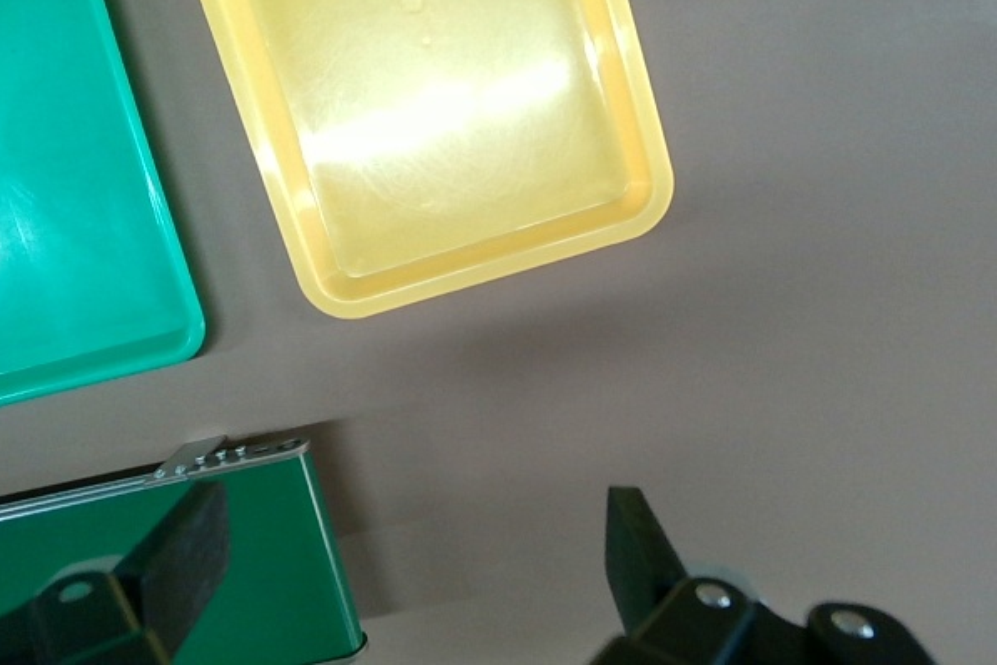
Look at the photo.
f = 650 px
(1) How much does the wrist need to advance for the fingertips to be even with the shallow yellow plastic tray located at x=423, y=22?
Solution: Looks like 30.5 cm.
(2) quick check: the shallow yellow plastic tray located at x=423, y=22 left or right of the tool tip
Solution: Pretty sure it's left.
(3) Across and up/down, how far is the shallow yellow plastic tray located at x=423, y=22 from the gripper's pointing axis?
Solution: Move 1.6 cm to the left and 19.4 cm up.
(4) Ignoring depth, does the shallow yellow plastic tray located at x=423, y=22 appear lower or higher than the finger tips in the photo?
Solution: In the photo, the shallow yellow plastic tray located at x=423, y=22 appears higher than the finger tips.
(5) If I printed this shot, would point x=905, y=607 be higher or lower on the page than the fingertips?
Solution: In the shot, point x=905, y=607 appears lower than the fingertips.
